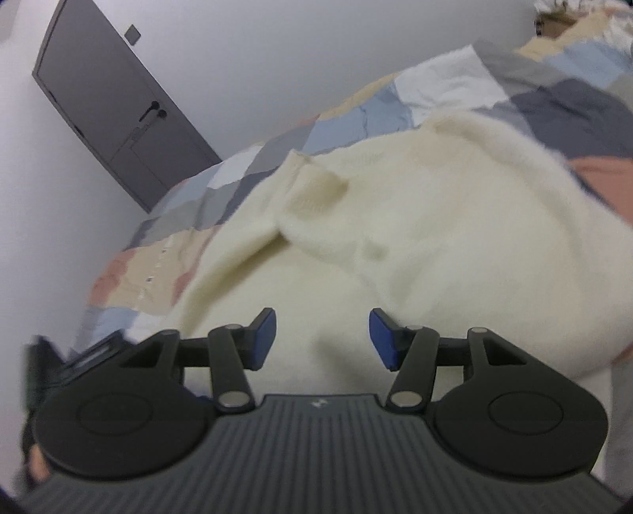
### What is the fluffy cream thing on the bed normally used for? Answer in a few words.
Keeping someone warm

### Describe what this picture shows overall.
A bed with a patchwork cover has a fluffy cream blanket lying crumpled on top of it. Behind it are a plain pale wall and a closed grey door, all seen at a tilt. The dark gripper with two blue-tipped fingers fills the bottom of the view.

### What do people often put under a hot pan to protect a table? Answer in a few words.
A trivet or heatproof mat

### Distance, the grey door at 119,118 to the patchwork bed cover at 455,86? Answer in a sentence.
The actual distance between the grey door at 119,118 and the patchwork bed cover at 455,86 is close to 1749 mm.

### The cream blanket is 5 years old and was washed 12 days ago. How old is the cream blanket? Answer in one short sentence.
The cream blanket is 5 years old.

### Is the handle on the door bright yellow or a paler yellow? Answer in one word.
Black

